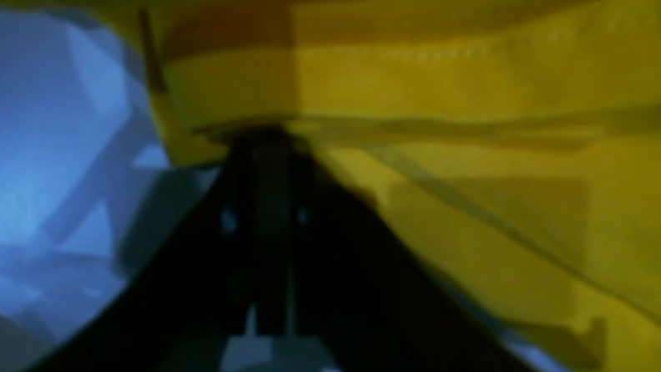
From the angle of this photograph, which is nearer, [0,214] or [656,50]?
[656,50]

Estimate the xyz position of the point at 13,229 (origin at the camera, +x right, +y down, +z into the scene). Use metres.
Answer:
(-0.115, 0.016, 0.153)

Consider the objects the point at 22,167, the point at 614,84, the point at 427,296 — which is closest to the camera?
the point at 427,296

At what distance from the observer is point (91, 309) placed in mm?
160

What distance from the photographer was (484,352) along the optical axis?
6.2cm

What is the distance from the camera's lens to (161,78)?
12.8 centimetres

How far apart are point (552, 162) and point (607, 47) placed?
31mm

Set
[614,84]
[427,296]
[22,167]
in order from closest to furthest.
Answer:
1. [427,296]
2. [614,84]
3. [22,167]

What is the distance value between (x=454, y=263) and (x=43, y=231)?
0.451ft

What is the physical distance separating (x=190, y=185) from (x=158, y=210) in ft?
0.049

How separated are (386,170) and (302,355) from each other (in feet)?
0.231

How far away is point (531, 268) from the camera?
5.08 inches

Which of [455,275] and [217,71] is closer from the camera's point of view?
[217,71]

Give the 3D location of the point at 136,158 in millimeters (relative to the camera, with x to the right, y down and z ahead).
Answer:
(-61, -9, 139)

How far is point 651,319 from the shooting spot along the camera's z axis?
12.7 centimetres

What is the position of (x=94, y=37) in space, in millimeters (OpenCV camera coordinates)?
(-70, -44, 130)

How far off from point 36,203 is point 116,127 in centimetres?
4.5

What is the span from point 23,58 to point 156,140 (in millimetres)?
49

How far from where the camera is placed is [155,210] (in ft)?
0.473

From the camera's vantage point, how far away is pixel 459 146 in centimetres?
12.0

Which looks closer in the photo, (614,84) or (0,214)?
(614,84)

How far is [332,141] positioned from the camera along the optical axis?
118mm

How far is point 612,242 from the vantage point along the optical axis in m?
0.120
